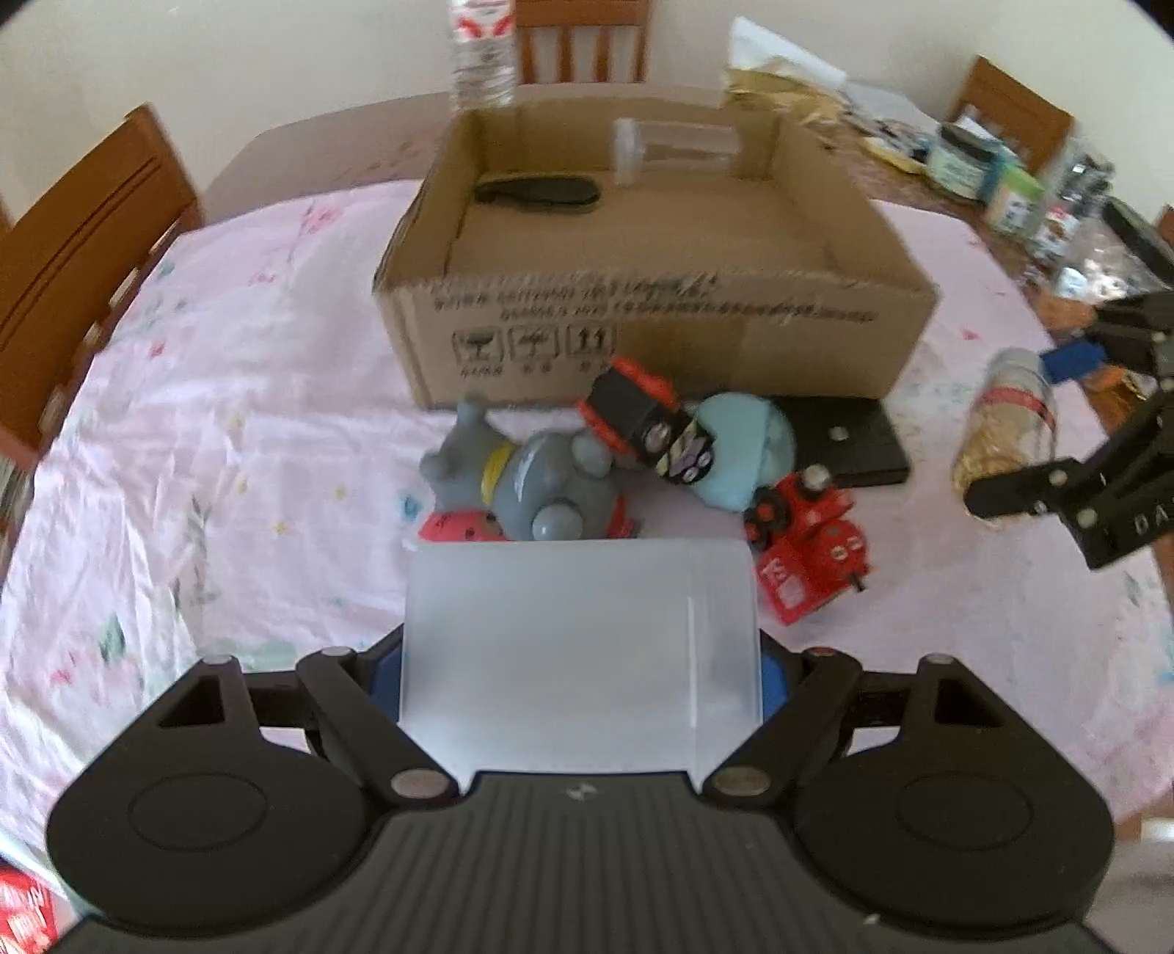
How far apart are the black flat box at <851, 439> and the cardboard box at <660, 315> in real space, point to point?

11.4 cm

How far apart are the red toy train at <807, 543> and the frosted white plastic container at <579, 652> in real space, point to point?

10.3 cm

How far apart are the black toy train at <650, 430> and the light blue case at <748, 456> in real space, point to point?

5.9 cm

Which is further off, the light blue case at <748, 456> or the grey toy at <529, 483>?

the light blue case

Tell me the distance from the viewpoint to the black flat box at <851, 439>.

24.2 cm

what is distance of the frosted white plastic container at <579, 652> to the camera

11.3 cm

